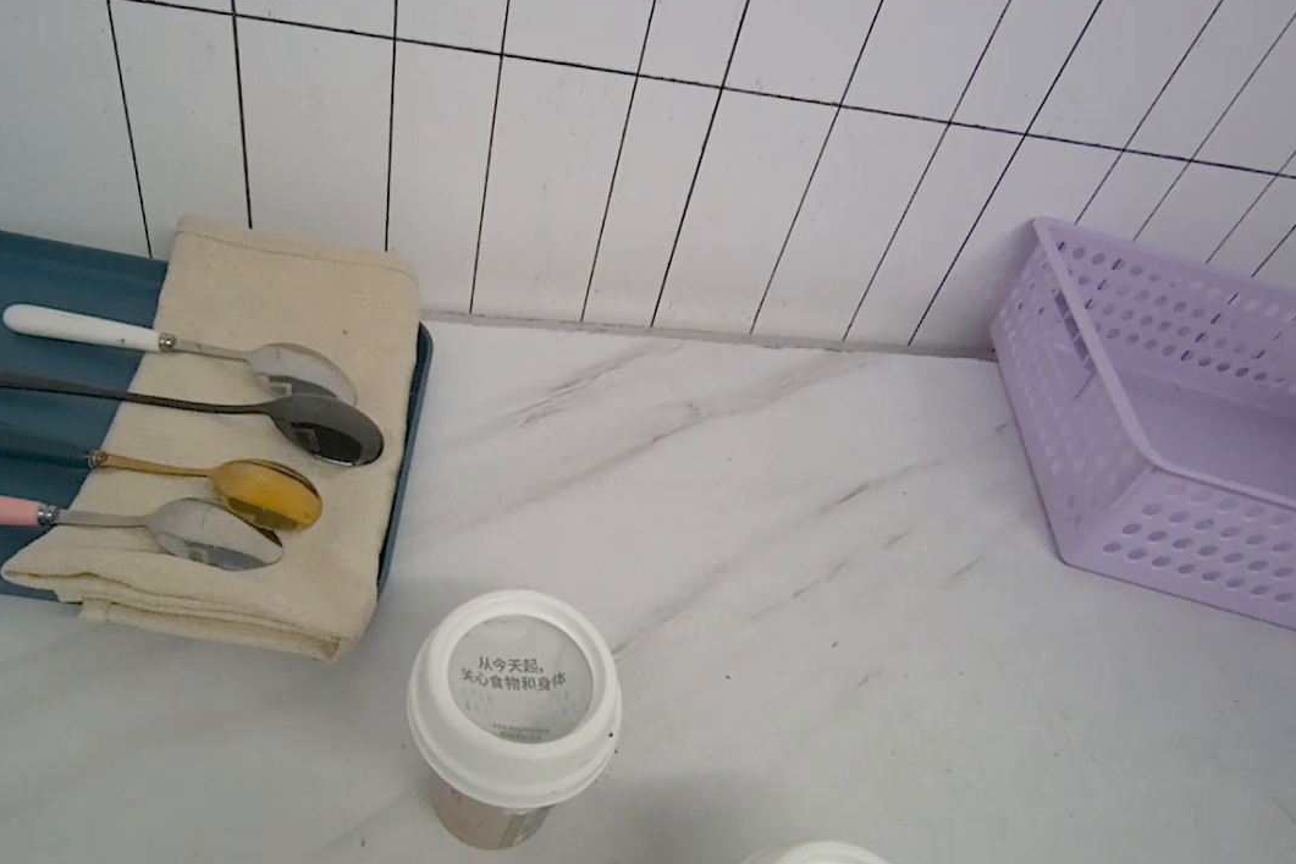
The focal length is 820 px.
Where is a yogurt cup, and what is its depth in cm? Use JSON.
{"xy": [517, 678], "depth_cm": 28.0}
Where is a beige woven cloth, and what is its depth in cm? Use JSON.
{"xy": [248, 286], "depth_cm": 44.8}
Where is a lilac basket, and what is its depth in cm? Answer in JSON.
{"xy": [1283, 455], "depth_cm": 61.2}
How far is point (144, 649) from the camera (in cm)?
33.1
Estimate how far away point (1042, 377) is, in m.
0.537
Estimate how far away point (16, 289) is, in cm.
44.6
